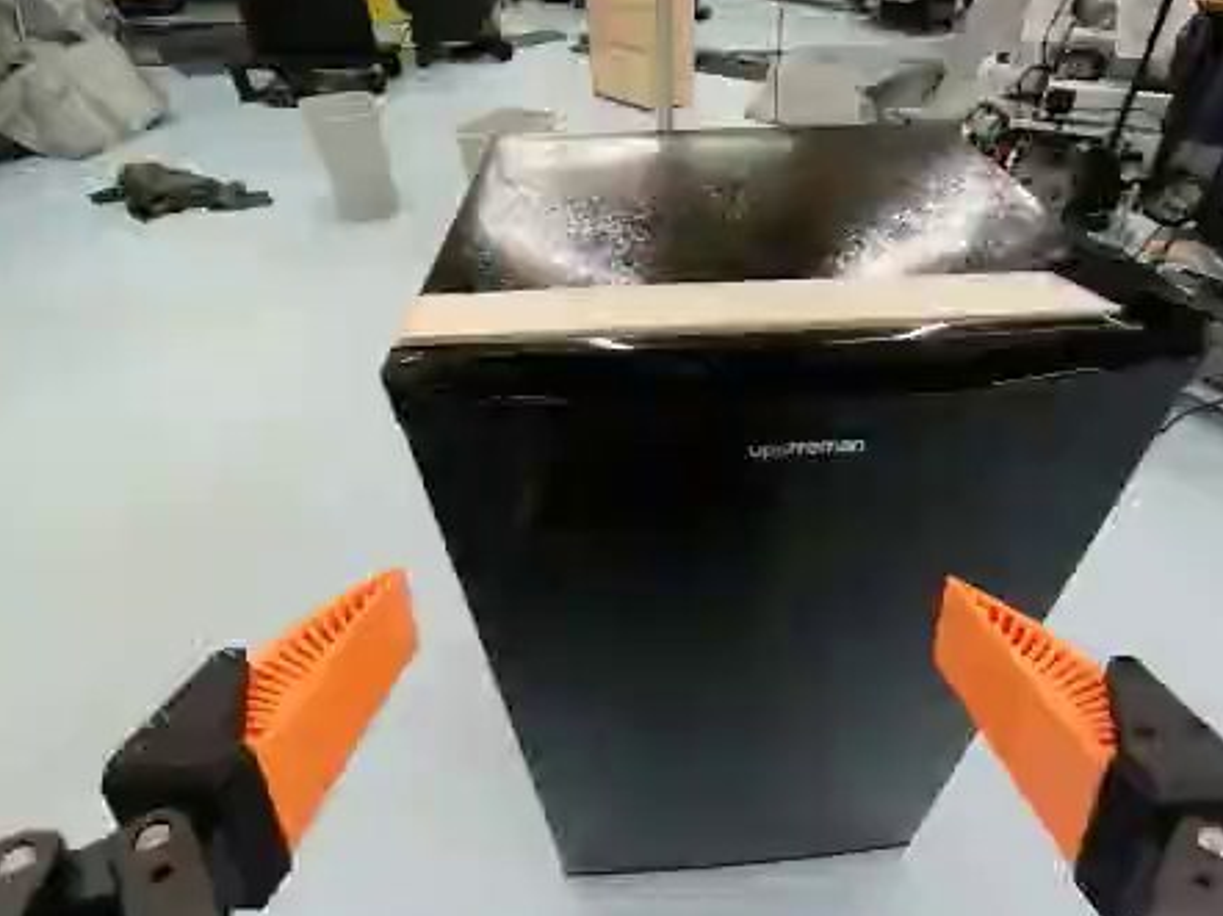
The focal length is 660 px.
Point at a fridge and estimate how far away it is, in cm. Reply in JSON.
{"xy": [726, 612], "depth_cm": 50.7}
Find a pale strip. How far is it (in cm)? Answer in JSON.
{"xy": [753, 308], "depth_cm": 40.1}
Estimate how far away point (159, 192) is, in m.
2.572
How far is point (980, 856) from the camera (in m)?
0.884
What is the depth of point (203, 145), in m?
3.254
